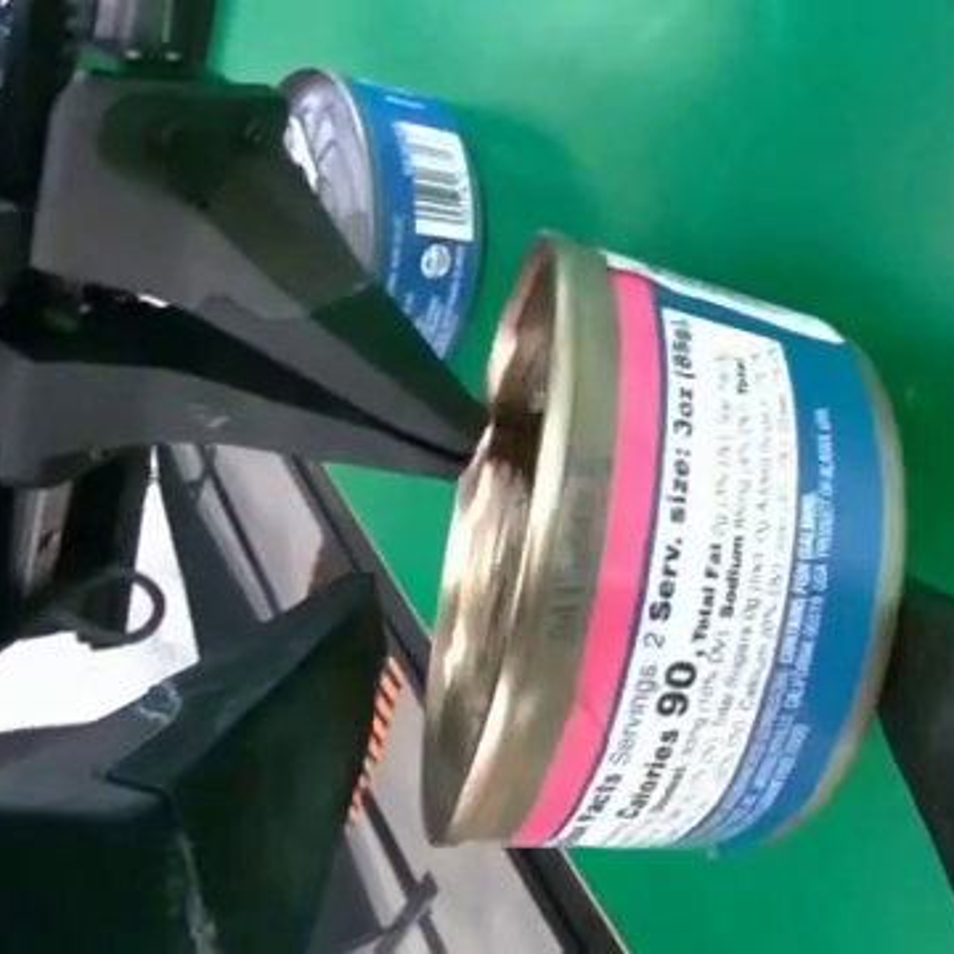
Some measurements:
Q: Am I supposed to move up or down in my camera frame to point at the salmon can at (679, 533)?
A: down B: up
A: B
